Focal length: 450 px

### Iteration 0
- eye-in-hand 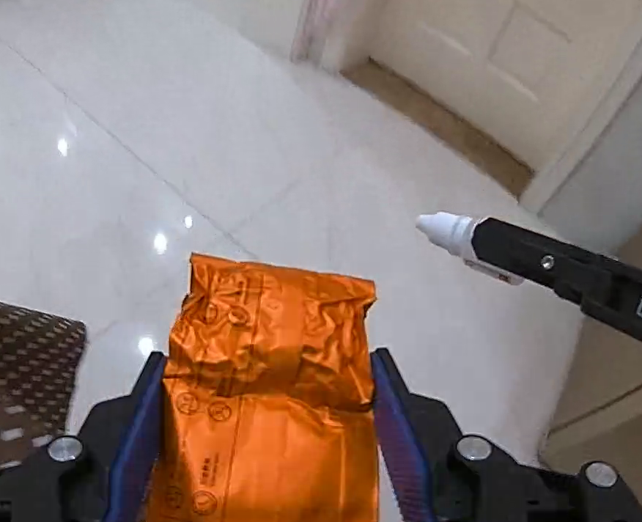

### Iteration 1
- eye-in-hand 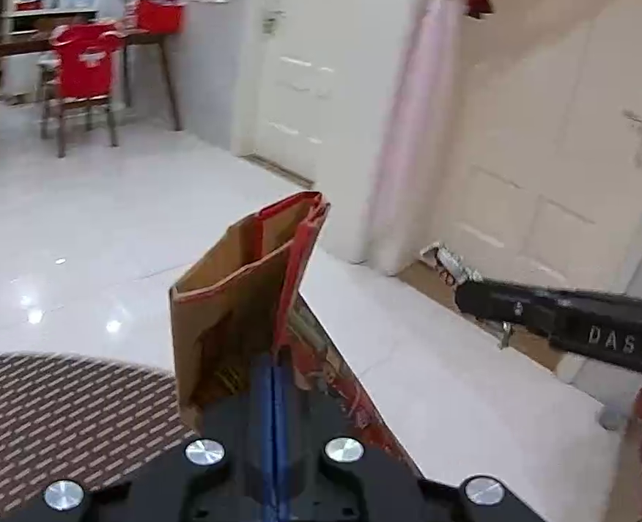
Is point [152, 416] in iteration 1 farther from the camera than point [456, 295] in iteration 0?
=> No.
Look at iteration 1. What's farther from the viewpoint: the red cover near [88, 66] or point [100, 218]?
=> red cover near [88, 66]
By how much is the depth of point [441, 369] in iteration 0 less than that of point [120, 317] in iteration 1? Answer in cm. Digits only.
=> 32.7
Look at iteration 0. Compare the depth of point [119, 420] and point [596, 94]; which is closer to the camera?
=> point [119, 420]
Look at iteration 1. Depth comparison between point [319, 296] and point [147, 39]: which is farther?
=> point [147, 39]
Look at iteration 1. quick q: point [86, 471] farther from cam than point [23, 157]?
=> No.
